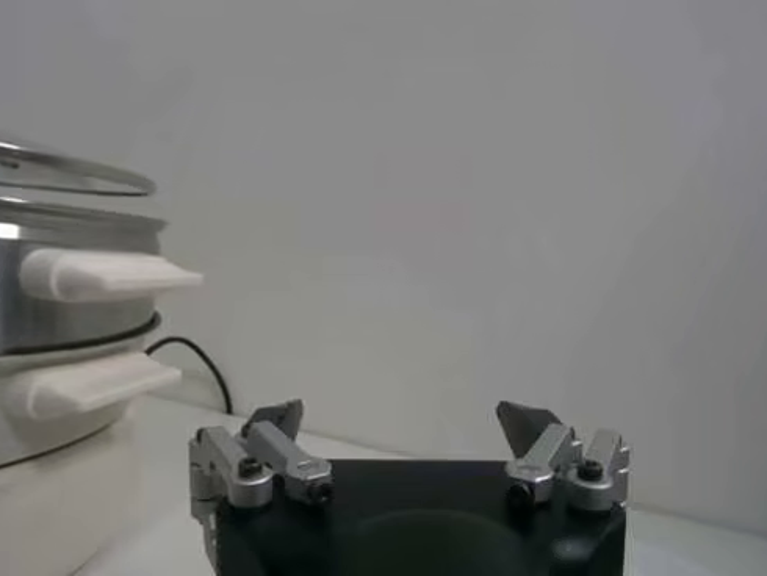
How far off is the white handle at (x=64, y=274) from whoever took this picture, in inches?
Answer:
9.1 inches
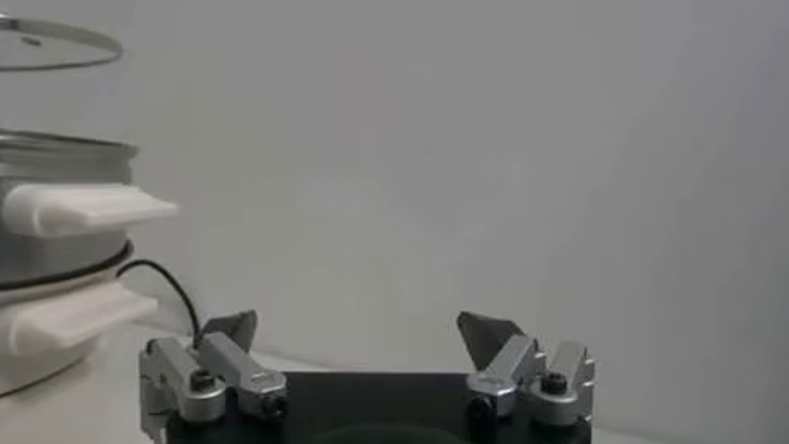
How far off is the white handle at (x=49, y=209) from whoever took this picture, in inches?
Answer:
9.5 inches
